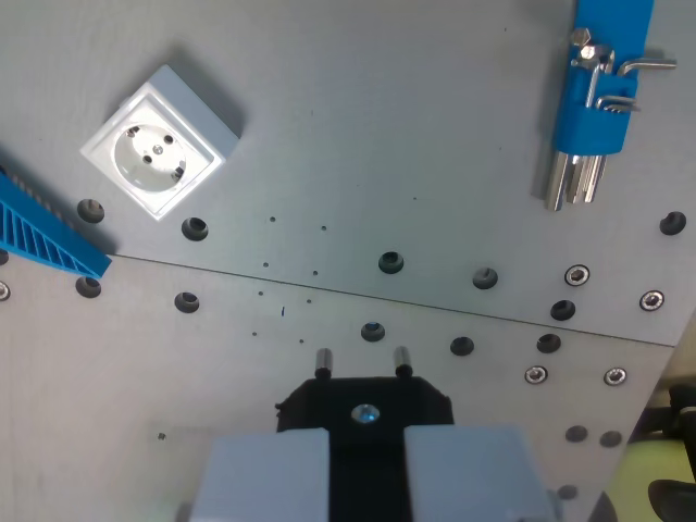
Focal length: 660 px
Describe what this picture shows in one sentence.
A gripper points at a grey surface with drilled holes, on which there are a white power socket, a blue holder with hex keys and a blue ribbed part.
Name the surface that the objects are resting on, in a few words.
Grey plates with drilled holes
So how far away from us is the blue ribbed wedge at <44, 235> in this picture (millimetres)?
424 mm.
Report the depth value at the white socket at <160, 153>. (in millimetres)
401 mm.
I'd like the distance from the camera to the grey metal plate at <413, 140>. (in millimetres)
432 mm.
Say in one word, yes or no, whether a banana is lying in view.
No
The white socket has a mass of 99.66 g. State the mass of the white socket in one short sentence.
The white socket has a mass of 99.66 g.
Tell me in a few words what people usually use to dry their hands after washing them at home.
A hand towel
If I'm looking through this camera, how far away is pixel <103, 280> (millimetres)?
477 mm.
